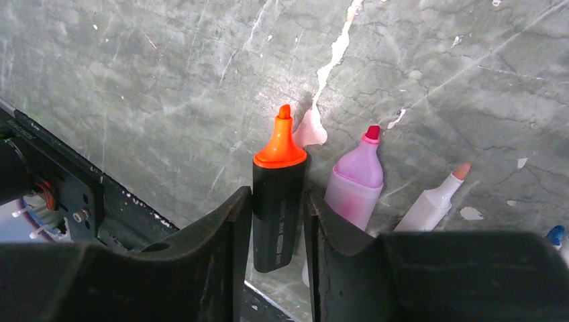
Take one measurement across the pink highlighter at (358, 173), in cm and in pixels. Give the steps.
Actual size ≈ 2.2 cm
Endpoints: (336, 164), (383, 183)
Apparent size = √((383 − 336)² + (183 − 164)²) = 51 px
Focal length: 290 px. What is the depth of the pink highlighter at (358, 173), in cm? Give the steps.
Distance from the camera = focal length × actual size / apparent size = 290 × 2.2 / 51 = 12.5 cm
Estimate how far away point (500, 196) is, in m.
0.117
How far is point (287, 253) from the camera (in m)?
0.164
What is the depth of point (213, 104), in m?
0.164
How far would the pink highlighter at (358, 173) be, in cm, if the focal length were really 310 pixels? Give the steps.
Distance from the camera = focal length × actual size / apparent size = 310 × 2.2 / 51 = 13.4 cm
